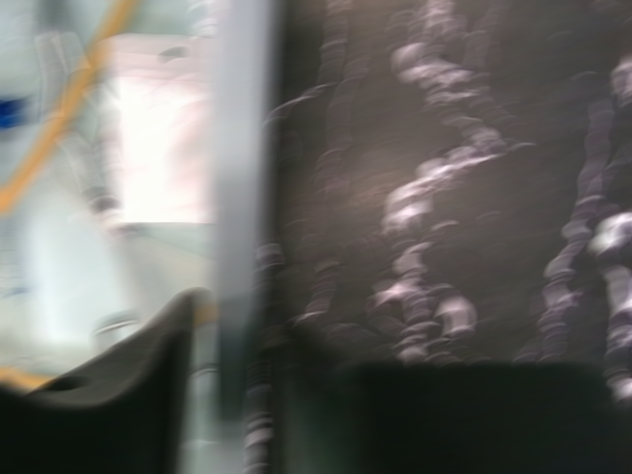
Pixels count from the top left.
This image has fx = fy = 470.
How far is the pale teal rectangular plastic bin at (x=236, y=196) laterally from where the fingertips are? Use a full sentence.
I need to move sideways to line up with the pale teal rectangular plastic bin at (x=236, y=196), and the move is 0.4cm right.
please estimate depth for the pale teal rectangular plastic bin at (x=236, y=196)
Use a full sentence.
The pale teal rectangular plastic bin at (x=236, y=196) appears at a camera distance of 10.2cm.
